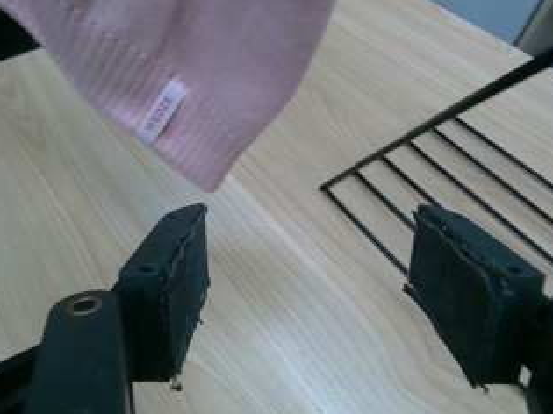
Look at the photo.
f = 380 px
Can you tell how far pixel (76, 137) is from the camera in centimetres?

32.9 cm

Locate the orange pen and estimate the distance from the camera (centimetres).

no orange pen visible

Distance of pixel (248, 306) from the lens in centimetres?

24.9 cm

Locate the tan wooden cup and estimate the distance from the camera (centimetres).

tan wooden cup not visible

